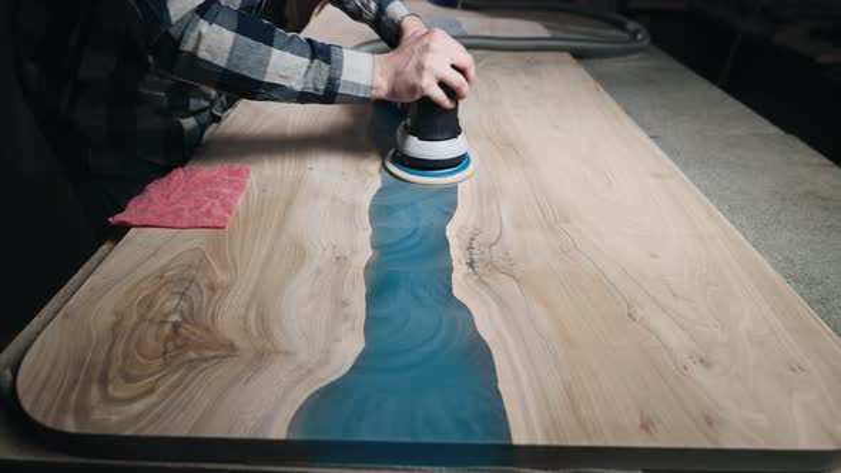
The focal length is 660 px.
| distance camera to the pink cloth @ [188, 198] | 105 centimetres. |
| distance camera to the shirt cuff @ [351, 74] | 110 centimetres. |
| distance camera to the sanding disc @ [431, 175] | 114 centimetres. |
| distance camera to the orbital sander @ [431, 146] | 114 centimetres. |
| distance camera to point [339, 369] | 77 centimetres. |
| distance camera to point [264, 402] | 73 centimetres. |
